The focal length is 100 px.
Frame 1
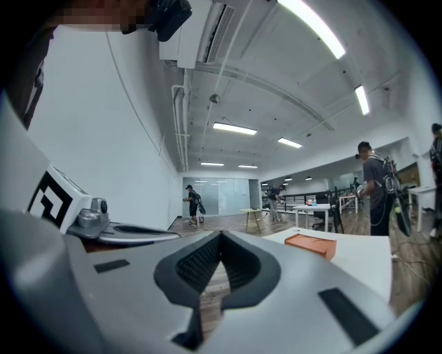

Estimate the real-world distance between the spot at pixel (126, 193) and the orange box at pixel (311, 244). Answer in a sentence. A straight line from the spot at pixel (126, 193) to the orange box at pixel (311, 244) would be 1.74 m long.
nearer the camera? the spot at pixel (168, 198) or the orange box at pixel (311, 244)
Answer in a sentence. When the spot at pixel (168, 198) and the orange box at pixel (311, 244) are compared by distance to the camera, the closer is the orange box at pixel (311, 244).
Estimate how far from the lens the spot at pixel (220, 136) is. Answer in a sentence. From where the picture was taken, the spot at pixel (220, 136) is about 4.08 m away.
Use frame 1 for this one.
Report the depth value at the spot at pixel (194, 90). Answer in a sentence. As far as I can tell, the spot at pixel (194, 90) is 2.02 m from the camera.
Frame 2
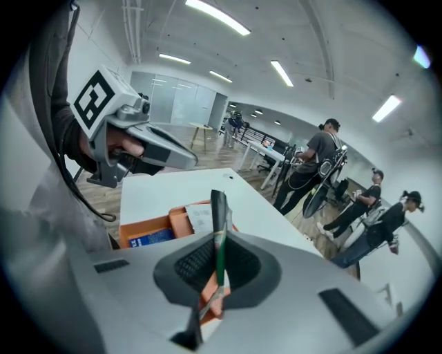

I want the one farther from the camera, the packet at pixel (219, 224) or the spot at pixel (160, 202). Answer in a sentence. Of the packet at pixel (219, 224) and the spot at pixel (160, 202), the more remote from the camera is the spot at pixel (160, 202).
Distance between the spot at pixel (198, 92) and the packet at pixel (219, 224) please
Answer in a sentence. The spot at pixel (198, 92) and the packet at pixel (219, 224) sit about 6.01 m from each other.
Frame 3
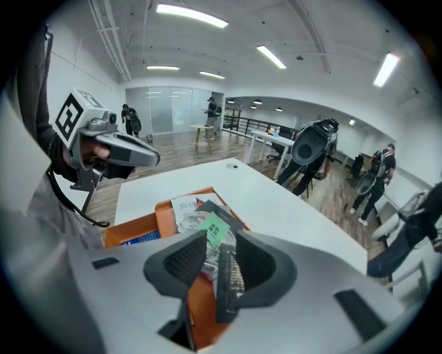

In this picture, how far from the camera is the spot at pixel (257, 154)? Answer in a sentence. Measured from the camera, the spot at pixel (257, 154) is 3.08 m away.
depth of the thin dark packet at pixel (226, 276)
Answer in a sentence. From the viewpoint of this photo, the thin dark packet at pixel (226, 276) is 0.09 m away.
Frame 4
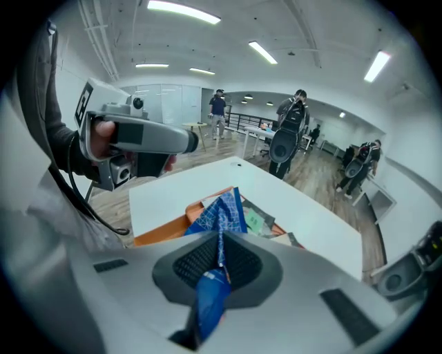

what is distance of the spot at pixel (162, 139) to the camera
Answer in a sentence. The photo places the spot at pixel (162, 139) at a depth of 0.09 m.
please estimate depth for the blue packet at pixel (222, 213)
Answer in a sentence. The blue packet at pixel (222, 213) has a depth from the camera of 0.12 m.
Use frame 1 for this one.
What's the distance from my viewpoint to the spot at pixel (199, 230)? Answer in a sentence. The spot at pixel (199, 230) appears at a camera distance of 3.11 m.
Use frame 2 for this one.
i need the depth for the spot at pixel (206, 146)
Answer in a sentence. The spot at pixel (206, 146) sits 3.21 m from the camera.
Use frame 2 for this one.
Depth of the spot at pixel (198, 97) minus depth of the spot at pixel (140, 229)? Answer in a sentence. The additional distance from the camera to the spot at pixel (198, 97), beyond the spot at pixel (140, 229), is 4.10 m.
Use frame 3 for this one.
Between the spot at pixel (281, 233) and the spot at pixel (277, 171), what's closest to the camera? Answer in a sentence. Between the spot at pixel (281, 233) and the spot at pixel (277, 171), the one closer to the camera is the spot at pixel (281, 233).
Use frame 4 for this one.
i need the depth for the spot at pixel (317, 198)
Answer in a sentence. In camera coordinates, the spot at pixel (317, 198) has a depth of 1.56 m.
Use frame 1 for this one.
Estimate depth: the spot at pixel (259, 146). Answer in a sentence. The scene depth at the spot at pixel (259, 146) is 4.93 m.
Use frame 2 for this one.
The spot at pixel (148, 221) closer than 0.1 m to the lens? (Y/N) N
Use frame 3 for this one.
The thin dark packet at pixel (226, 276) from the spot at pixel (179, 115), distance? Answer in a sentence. In the real scene, the thin dark packet at pixel (226, 276) and the spot at pixel (179, 115) are separated by 5.63 m, point to point.
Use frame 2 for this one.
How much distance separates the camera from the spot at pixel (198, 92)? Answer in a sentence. The spot at pixel (198, 92) has a depth from the camera of 4.14 m.
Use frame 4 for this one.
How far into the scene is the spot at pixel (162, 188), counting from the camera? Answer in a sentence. The spot at pixel (162, 188) appears at a camera distance of 0.36 m.
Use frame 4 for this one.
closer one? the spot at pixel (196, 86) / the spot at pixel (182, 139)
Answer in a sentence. For the spot at pixel (196, 86) versus the spot at pixel (182, 139), closer to the camera is the spot at pixel (182, 139).
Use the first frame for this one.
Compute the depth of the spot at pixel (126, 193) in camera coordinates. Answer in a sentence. The range from the camera to the spot at pixel (126, 193) is 1.01 m.
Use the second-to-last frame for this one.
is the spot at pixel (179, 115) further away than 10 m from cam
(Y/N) N
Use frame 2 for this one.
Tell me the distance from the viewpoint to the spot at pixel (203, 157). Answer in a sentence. The spot at pixel (203, 157) appears at a camera distance of 2.52 m.
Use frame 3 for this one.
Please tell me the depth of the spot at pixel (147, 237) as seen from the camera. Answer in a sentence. The camera sees the spot at pixel (147, 237) at a depth of 0.18 m.
